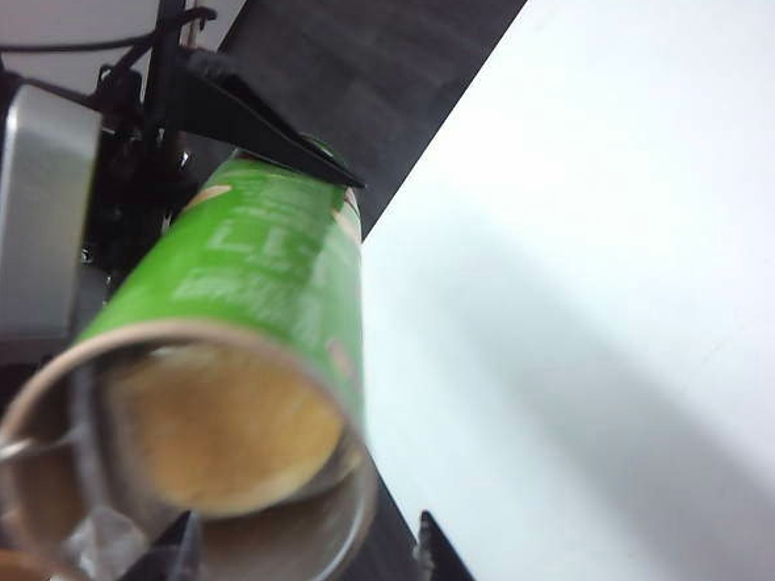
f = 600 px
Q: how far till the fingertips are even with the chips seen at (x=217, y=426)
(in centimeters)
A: approx. 3.2 cm
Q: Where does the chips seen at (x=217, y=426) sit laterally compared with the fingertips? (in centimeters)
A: left: 2.3 cm
